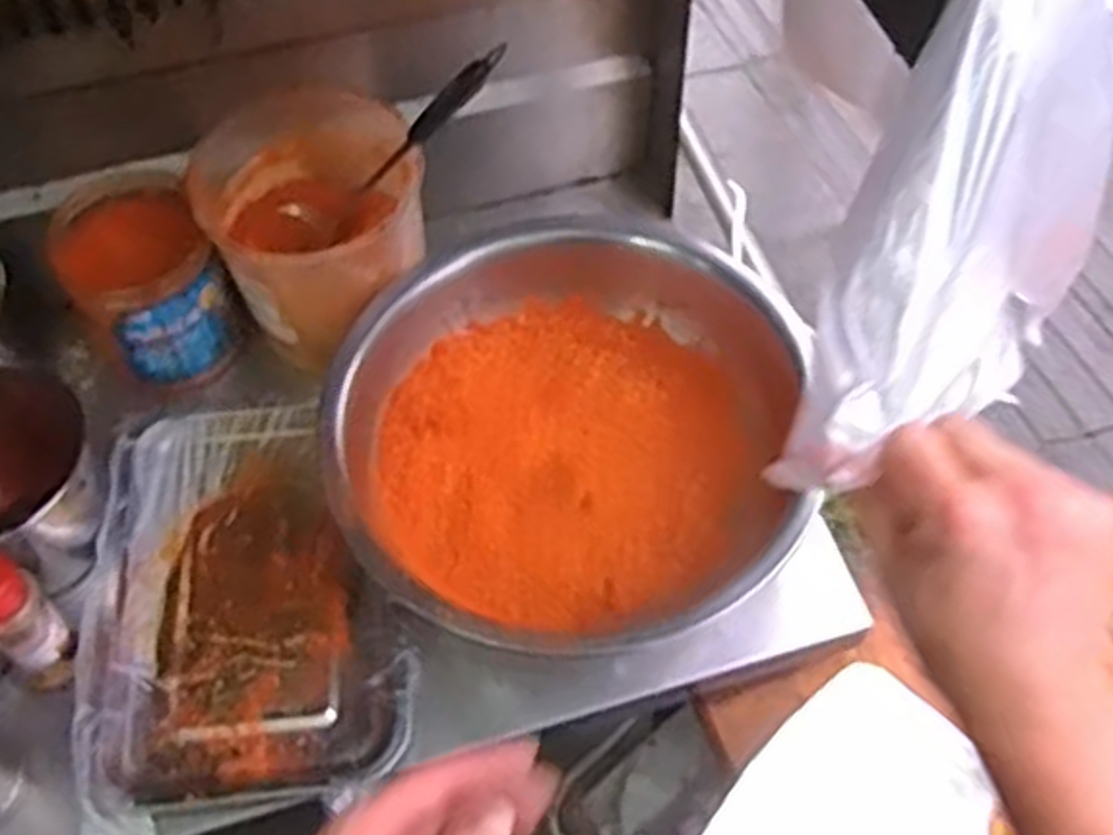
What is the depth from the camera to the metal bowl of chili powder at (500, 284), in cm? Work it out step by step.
Edges: (319, 405), (799, 405)
Actual size parallel to the image plane ≈ 35.0 cm
Size in the image = 799 - 319 = 480 px
Focal length ≈ 1170 px
Distance from the camera = focal length * actual size / size in the image = 1170 * 35.0 / 480 = 85.3 cm
